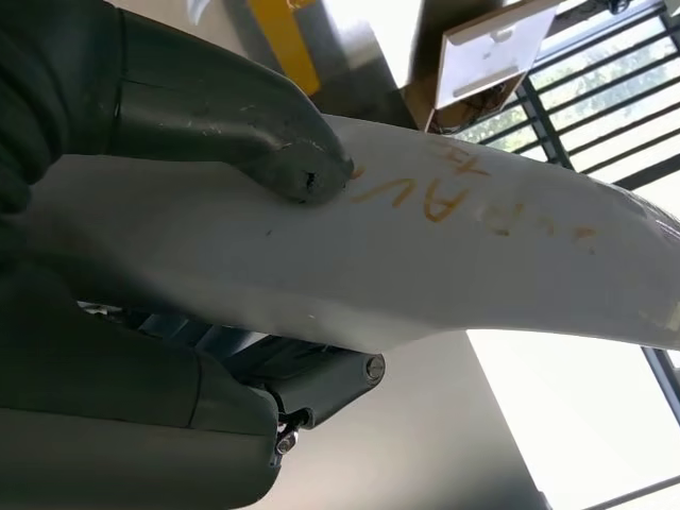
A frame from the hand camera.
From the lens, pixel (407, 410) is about 2.16 m away.
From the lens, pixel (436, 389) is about 2.16 m away.
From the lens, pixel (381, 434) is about 2.16 m away.
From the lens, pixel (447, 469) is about 2.20 m away.
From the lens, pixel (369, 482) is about 2.17 m away.
